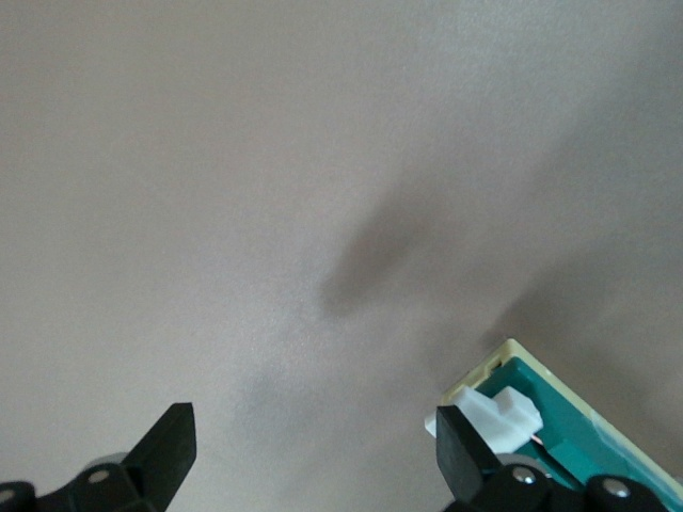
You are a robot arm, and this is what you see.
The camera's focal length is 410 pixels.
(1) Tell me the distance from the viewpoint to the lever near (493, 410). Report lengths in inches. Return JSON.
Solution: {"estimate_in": 5.6}
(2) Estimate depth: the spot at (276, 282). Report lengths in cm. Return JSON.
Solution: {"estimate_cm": 20.6}
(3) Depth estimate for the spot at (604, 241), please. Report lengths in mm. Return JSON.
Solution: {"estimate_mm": 160}
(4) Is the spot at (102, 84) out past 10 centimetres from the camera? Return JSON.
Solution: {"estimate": true}
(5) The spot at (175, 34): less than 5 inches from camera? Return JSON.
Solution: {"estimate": false}
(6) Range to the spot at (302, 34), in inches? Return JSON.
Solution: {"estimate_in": 6.9}
